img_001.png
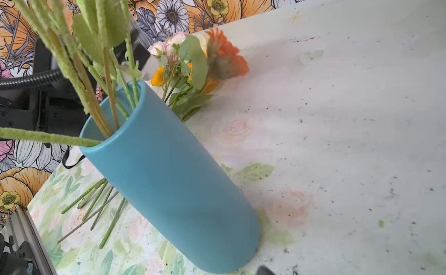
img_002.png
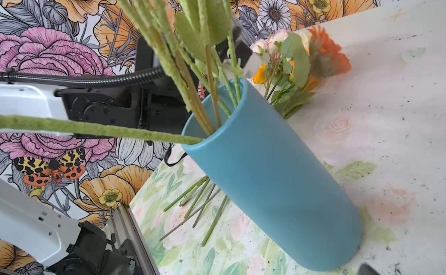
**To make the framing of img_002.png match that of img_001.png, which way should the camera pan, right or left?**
right

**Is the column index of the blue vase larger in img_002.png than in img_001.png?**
yes

